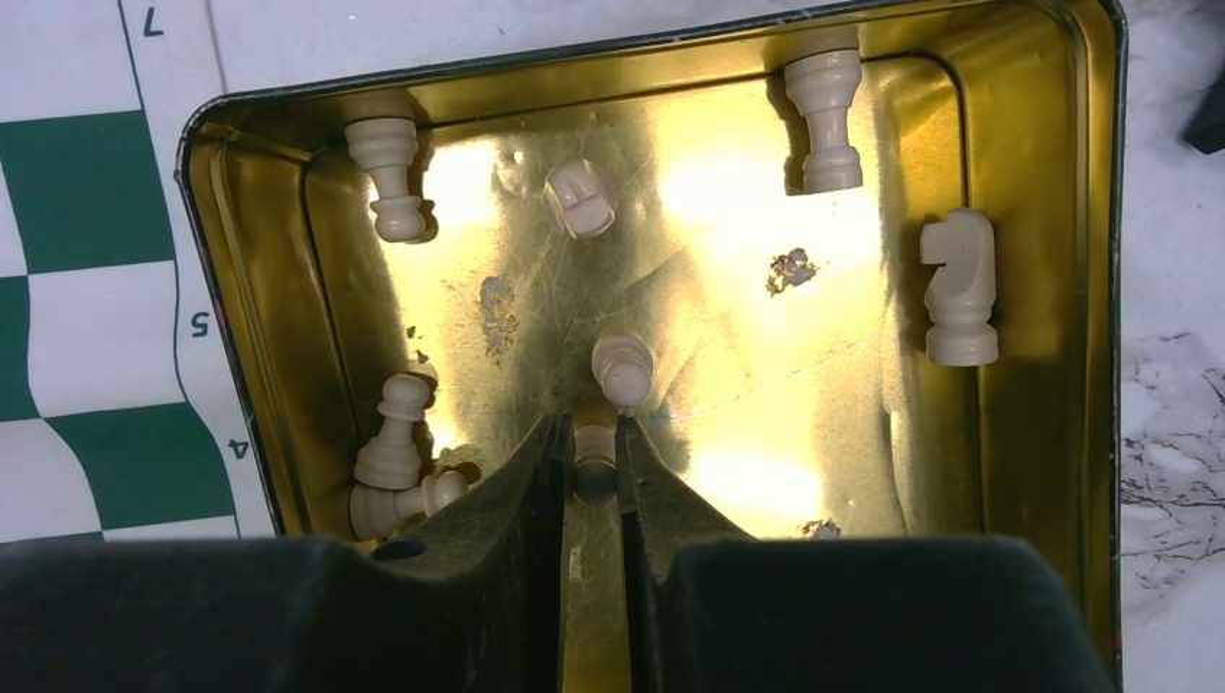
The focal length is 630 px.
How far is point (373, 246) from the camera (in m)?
0.159
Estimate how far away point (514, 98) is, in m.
0.138
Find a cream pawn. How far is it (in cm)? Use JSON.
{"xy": [621, 374], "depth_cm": 14.1}
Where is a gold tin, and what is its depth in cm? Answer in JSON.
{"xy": [1055, 290], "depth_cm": 13.5}
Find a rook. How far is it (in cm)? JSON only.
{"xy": [827, 113], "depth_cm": 14.6}
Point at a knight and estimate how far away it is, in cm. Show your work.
Position in the image: (962, 285)
Opposite edges: (956, 210), (962, 365)
Size in pixels = √((962 − 956)² + (365 − 210)²) = 155 px
Actual size ≈ 3.8 cm
Distance = focal length × actual size / size in pixels = 630 × 3.8 / 155 = 15.4 cm
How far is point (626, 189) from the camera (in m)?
0.161
